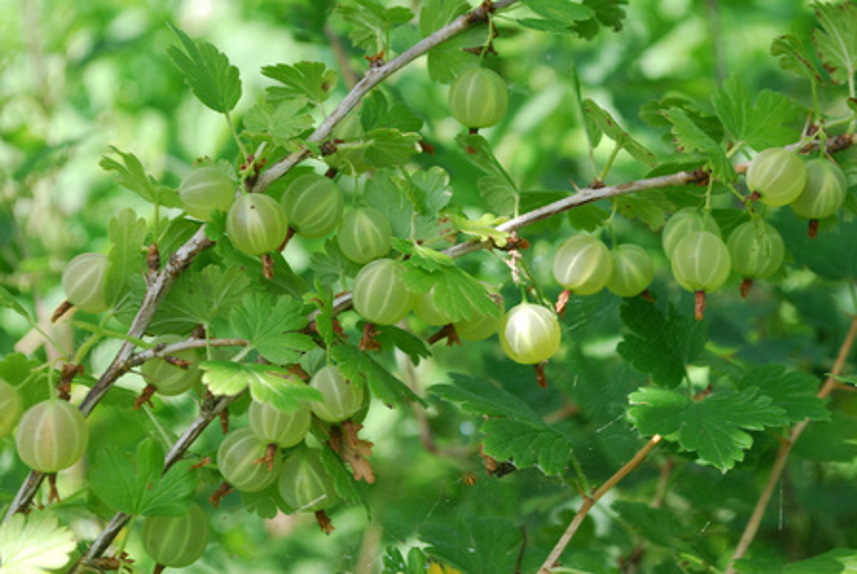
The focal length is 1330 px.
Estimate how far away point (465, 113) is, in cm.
34.1
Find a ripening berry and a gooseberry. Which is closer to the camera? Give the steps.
Ripening berry: pixel (52, 435), depth ≈ 29.3 cm
Gooseberry: pixel (701, 264), depth ≈ 32.6 cm
Comparison: 29.3 < 32.6
Answer: ripening berry
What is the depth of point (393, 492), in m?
0.401
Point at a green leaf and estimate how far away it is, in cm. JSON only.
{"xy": [706, 421], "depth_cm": 33.9}
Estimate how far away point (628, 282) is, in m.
0.349
